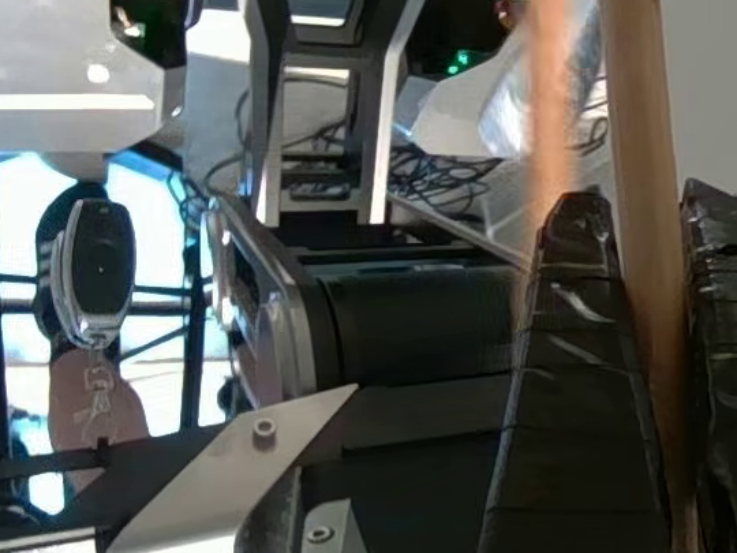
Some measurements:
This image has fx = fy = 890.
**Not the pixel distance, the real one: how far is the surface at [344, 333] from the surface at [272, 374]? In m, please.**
around 0.055m

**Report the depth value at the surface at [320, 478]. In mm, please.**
around 395mm

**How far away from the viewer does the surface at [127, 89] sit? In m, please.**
around 0.809m

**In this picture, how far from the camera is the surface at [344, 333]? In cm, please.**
around 48.4cm

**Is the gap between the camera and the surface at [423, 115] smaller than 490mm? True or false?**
false

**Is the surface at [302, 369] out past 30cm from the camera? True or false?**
true

